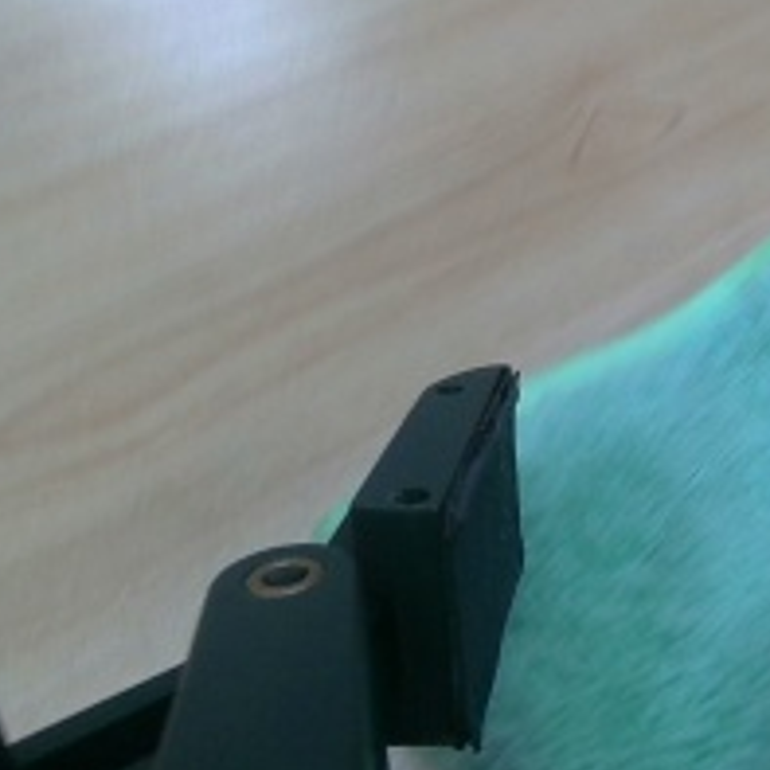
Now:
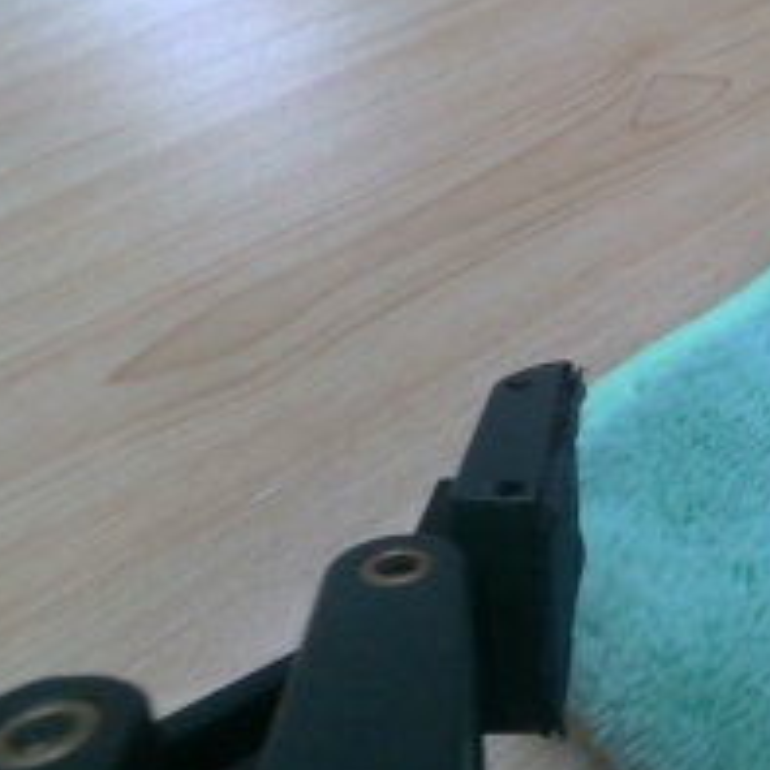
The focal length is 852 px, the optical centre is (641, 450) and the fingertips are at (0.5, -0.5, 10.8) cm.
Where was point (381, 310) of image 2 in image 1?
[278, 375]
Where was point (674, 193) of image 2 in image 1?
[611, 241]
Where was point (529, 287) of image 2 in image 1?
[445, 348]
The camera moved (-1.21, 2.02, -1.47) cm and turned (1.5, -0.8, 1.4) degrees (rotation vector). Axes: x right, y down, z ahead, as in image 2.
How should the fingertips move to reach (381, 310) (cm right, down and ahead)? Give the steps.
Match in image 1: (278, 375)
Lens distortion: small
Corrected for the turn = (278, 375) rotated by (-1.5, 0.8, -1.4) degrees = (291, 406)
Parallax in y = 406 − 310 = 96 px
Pixels from centre = 406 − 450 = -44 px
Depth = (focal length × move down − pixels from centre × move ahead) / parallax = (852 × 2.02 − (-44) × (-1.47)) / 96 = (1721.04 − 64.68) / 96 = 1656.36 / 96 = 17.3 cm
Right of the camera = (x − centre x) × depth / focal length = (381 − 641) × 17.3 / 852 = -5.3 cm
Down from the camera = (y − centre y) × depth / focal length = (310 − 450) × 17.3 / 852 = -2.8 cm
Offset = (right, down, depth) − fingertips = (-5.3, -2.8, 17.3) − (0.5, -0.5, 10.8) = (-5.8, -2.3, 6.5) cm
Between the fingers? no
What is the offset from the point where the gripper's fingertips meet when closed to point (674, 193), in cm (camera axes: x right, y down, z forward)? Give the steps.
Match in image 1: (611, 241)
Lens distortion: small
Corrected for the turn = (611, 241) rotated by (-1.5, 0.8, -1.4) degrees = (618, 265)
Parallax in y = 265 − 193 = 72 px
Pixels from centre = 265 − 450 = -185 px
Depth = (focal length × move down − pixels from centre × move ahead) / parallax = (852 × 2.02 − (-185) × (-1.47)) / 72 = (1721.04 − 271.95) / 72 = 1449.09 / 72 = 20.1 cm
Right of the camera = (x − centre x) × depth / focal length = (674 − 641) × 20.1 / 852 = 0.8 cm
Down from the camera = (y − centre y) × depth / focal length = (193 − 450) × 20.1 / 852 = -6.1 cm
Offset = (right, down, depth) − fingertips = (0.8, -6.1, 20.1) − (0.5, -0.5, 10.8) = (0.3, -5.6, 9.3) cm
Between the fingers? no
